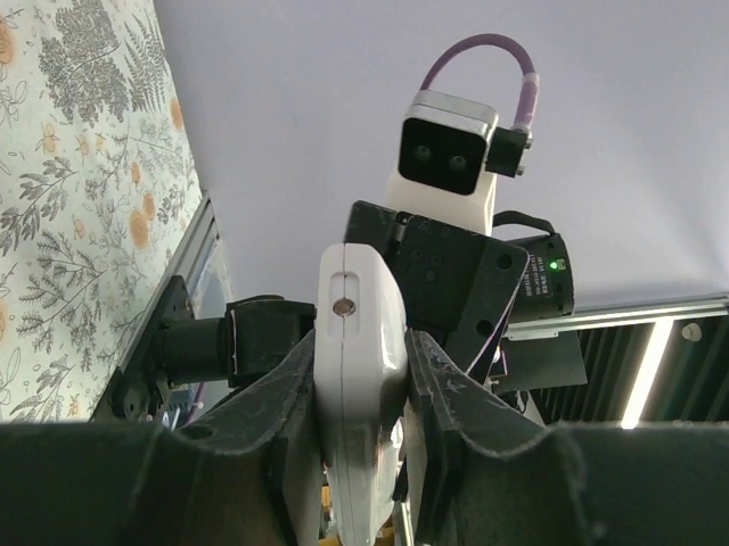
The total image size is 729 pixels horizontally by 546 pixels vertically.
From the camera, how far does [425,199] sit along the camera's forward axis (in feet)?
0.834

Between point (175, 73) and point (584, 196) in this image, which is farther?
point (584, 196)

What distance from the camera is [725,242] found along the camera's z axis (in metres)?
0.845

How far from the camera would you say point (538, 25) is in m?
0.641

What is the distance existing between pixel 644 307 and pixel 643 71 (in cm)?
43.8

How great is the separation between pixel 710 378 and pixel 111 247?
317.0 cm

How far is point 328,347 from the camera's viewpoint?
10.4 centimetres

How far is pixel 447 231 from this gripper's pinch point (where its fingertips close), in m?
0.102

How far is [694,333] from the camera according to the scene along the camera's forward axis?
8.784 feet

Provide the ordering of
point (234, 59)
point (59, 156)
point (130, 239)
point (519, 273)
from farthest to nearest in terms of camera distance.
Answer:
1. point (234, 59)
2. point (130, 239)
3. point (59, 156)
4. point (519, 273)

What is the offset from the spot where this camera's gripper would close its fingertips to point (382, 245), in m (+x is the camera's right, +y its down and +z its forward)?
(0.006, -0.033, 0.084)

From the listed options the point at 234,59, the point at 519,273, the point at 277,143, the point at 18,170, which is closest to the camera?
the point at 519,273

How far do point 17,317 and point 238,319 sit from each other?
7.50 inches

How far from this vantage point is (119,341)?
0.414 m

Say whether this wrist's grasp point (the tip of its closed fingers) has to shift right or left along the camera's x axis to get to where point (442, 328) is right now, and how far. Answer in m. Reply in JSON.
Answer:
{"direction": "right", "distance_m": 0.034}

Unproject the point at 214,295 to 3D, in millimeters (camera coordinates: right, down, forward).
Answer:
(-213, 32, 703)

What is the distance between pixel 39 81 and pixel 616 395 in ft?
13.272

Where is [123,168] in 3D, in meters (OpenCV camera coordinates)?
(-0.221, -0.095, 0.454)

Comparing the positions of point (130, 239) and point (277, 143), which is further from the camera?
point (277, 143)

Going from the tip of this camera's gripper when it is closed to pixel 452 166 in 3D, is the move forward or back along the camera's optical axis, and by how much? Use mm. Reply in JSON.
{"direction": "forward", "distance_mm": 90}

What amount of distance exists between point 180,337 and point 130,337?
4.5 cm

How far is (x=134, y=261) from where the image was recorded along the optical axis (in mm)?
460

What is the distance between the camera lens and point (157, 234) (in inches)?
20.51

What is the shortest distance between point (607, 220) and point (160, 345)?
709 mm

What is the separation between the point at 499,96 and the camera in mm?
687

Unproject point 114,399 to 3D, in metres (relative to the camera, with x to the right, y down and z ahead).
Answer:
(-0.197, 0.100, 0.390)

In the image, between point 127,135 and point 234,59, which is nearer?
point 127,135
